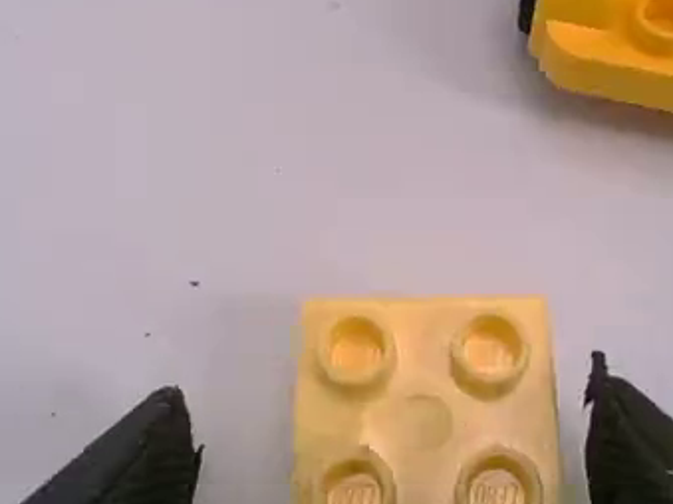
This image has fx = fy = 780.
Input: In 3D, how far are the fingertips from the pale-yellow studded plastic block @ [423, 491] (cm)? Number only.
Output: 1.0
